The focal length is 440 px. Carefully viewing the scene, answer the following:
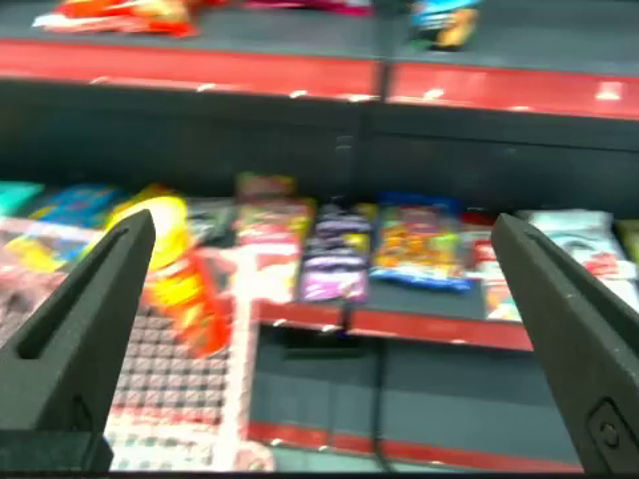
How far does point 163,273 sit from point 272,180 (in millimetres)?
520

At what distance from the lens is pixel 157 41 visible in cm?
48.9

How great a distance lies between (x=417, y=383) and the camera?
1087 mm

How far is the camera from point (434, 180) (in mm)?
916

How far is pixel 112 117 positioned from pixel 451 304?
29.65 inches

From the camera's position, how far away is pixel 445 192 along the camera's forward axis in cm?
93.5

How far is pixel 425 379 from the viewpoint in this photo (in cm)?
109.4

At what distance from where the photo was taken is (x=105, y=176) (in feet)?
3.18

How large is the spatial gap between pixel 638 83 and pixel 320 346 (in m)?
0.84

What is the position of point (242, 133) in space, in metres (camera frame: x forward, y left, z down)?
(0.869, 0.155, -0.212)

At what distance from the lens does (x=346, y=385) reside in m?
1.07

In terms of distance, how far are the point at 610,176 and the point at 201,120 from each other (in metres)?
0.82

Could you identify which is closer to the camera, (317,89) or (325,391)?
(317,89)

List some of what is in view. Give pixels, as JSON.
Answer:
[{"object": "pink wire cart", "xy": [175, 386]}]

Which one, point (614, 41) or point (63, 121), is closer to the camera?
point (614, 41)

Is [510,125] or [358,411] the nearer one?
[510,125]

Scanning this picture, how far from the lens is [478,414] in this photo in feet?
3.44

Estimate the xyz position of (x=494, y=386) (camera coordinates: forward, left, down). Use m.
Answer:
(1.100, -0.439, 0.371)
